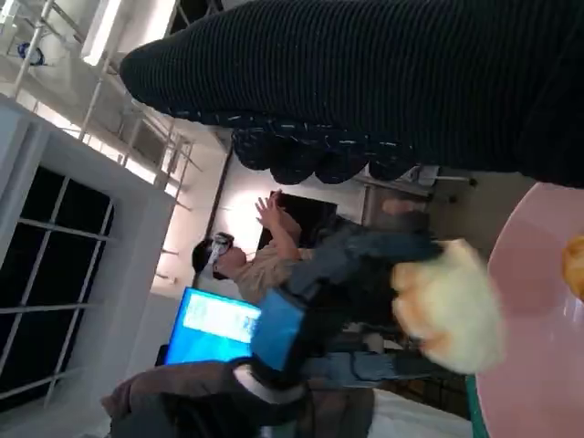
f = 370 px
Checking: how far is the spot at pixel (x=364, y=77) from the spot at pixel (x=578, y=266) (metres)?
0.229 m.
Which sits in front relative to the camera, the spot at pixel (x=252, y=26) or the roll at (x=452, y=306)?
The spot at pixel (x=252, y=26).
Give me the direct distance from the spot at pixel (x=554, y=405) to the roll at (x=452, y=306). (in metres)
0.154 m.
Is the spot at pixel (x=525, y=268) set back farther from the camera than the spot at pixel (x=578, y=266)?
Yes.
